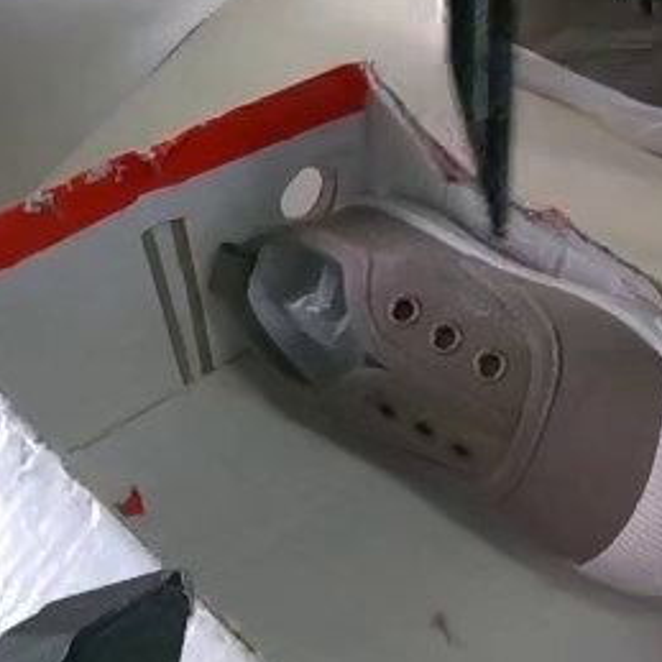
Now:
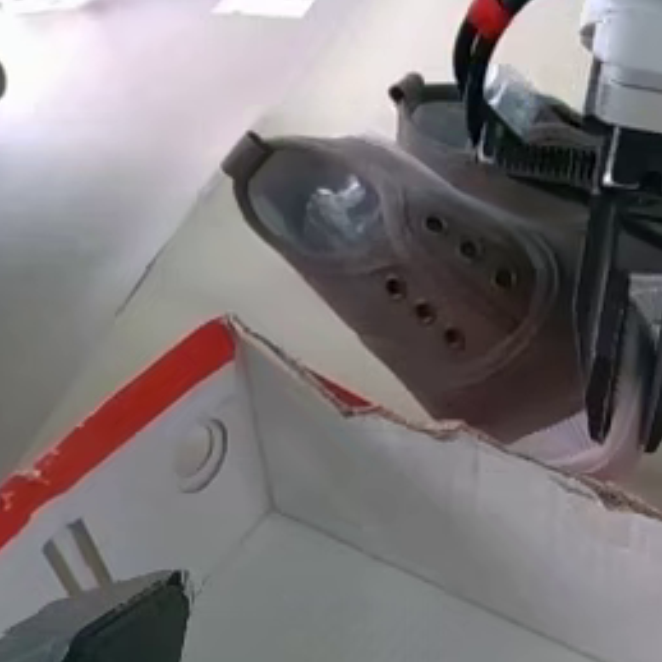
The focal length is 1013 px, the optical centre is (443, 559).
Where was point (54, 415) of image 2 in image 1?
[78, 153]
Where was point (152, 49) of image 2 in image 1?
out of view
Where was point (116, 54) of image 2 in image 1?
out of view
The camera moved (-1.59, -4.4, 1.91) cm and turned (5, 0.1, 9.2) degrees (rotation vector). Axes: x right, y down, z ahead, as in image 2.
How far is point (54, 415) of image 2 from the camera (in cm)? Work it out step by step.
In image 1: (78, 153)
Lens distortion: too large to triangulate
Depth ≈ 37.6 cm
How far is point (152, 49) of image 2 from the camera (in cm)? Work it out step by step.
In image 1: out of view, so can't triangulate
Depth ≈ 57.3 cm
